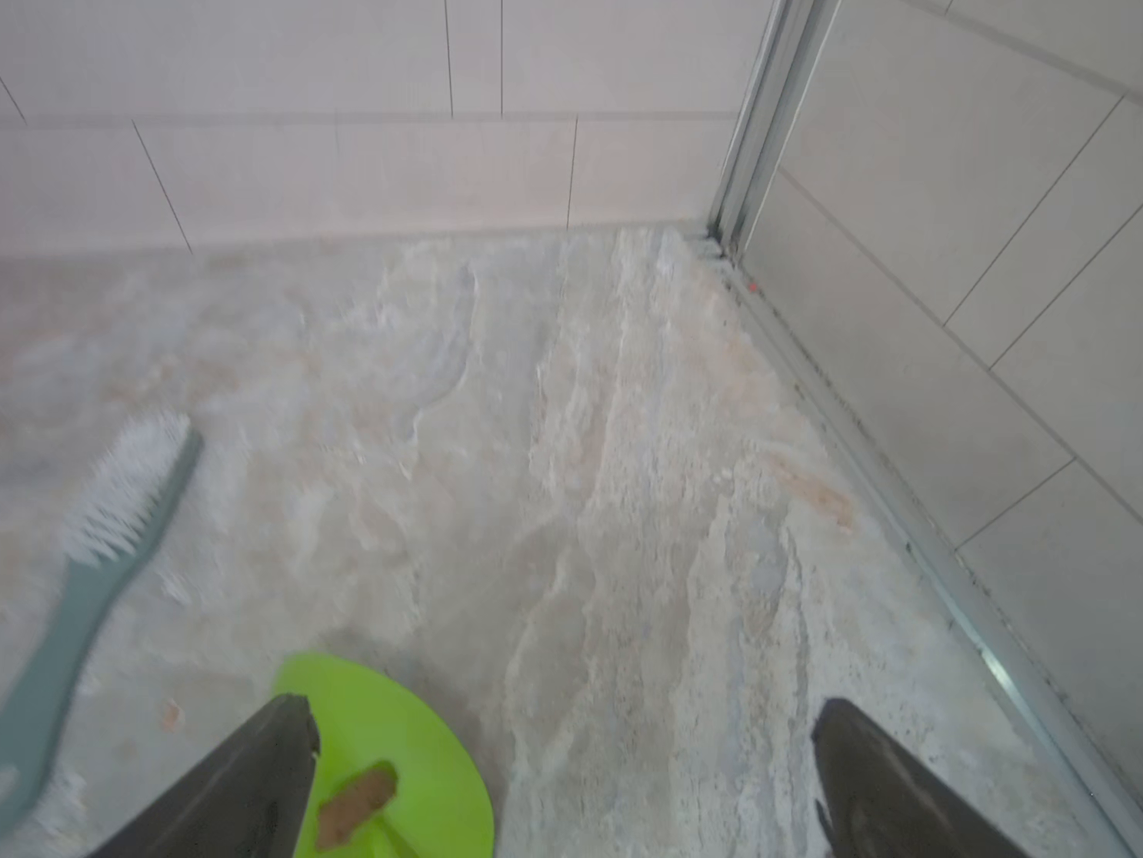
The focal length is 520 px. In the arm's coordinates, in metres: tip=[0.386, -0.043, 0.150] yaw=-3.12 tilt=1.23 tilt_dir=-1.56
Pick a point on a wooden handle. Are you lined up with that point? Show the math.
Wooden handle: pixel (361, 798)
Where the gripper would land if lowered vertically: (546, 841)
Offset right in the picture: about -0.067 m
Offset up in the picture: about 0.008 m
Picture right, in the arm's axes = (cos(yaw), sin(yaw)) = (cos(-3.12), sin(-3.12)) = (-1.000, -0.022)
Picture up, in the arm's axes = (-sin(yaw), cos(yaw)) = (0.022, -1.000)
Move = offset right * picture right + offset up * picture up = -0.067 * (-1.000, -0.022) + 0.008 * (0.022, -1.000) = (0.067, -0.007) m
New position = tip + move = (0.386, -0.043) + (0.067, -0.007) = (0.453, -0.050) m
Distance to move = sqrt(0.067^2 + (-0.007)^2) = 0.067 m
Lined up (within 0.02 m)? 0.067 >= 0.02, so no
